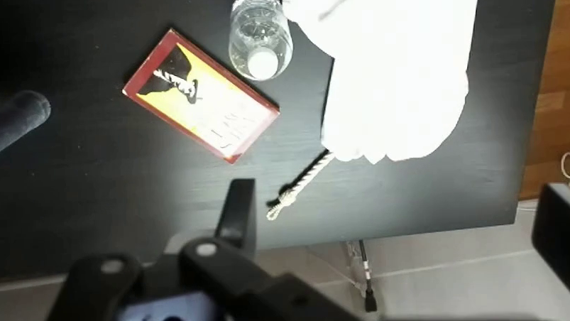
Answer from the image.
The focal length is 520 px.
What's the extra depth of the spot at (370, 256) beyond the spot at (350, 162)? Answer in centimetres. Around 51.3 centimetres.
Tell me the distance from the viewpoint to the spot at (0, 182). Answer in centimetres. Around 75.4 centimetres.
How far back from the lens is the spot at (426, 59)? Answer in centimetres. Around 62.6 centimetres.
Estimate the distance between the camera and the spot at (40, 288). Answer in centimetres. Around 135.1 centimetres.
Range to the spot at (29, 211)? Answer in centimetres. Around 78.3 centimetres.
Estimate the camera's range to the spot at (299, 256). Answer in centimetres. Around 130.7 centimetres.
